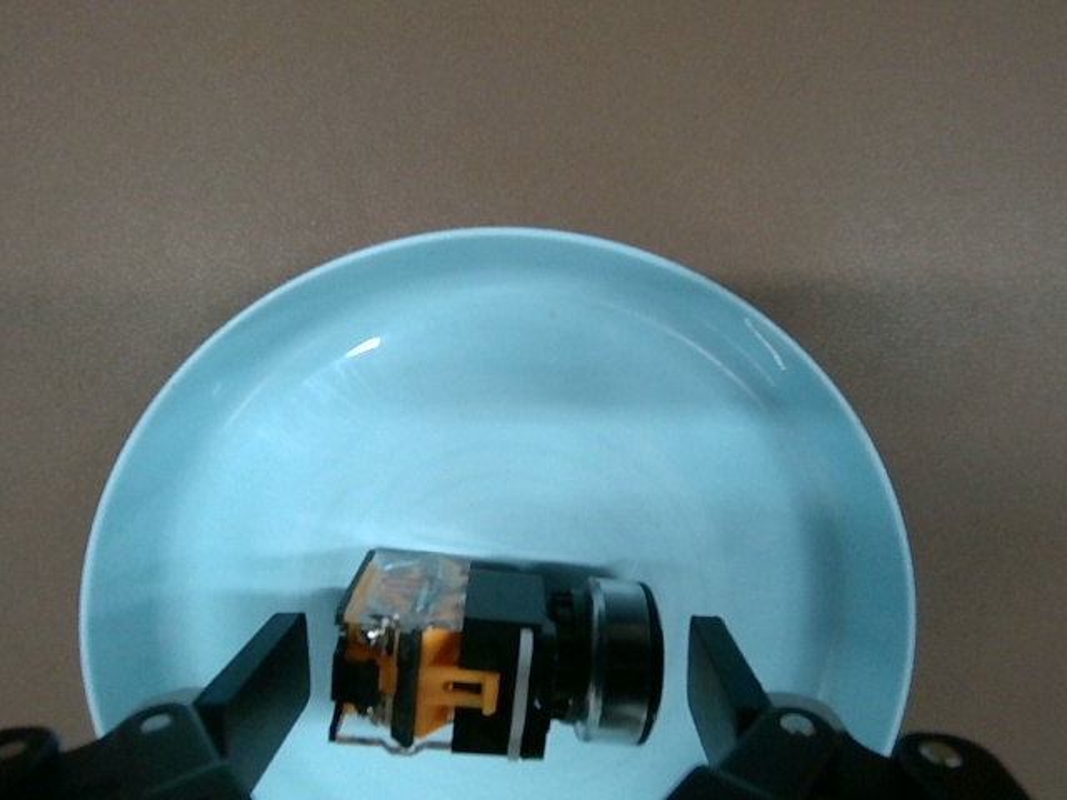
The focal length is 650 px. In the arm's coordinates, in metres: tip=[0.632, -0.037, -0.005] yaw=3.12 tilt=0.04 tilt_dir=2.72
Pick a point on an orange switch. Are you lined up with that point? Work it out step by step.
Orange switch: pixel (490, 659)
Going straight down, the gripper lands at: (498, 651)
Error right in the image ≈ 0.001 m
Error up in the image ≈ 0.016 m
Image right, in the arm's axes = (cos(yaw), sin(yaw)) = (cos(3.12), sin(3.12)) = (-1.000, 0.022)
Image up, in the arm's axes = (-sin(yaw), cos(yaw)) = (-0.022, -1.000)
Move = error right * image right + error up * image up = 0.001 * (-1.000, 0.022) + 0.016 * (-0.022, -1.000) = (-0.001, -0.016) m
Target = tip + move = (0.632, -0.037) + (-0.001, -0.016) = (0.631, -0.053) m
Length of the move = sqrt((-0.001)^2 + (-0.016)^2) = 0.016 m
Lined up (within 0.02 m)? 0.016 < 0.02, so yes
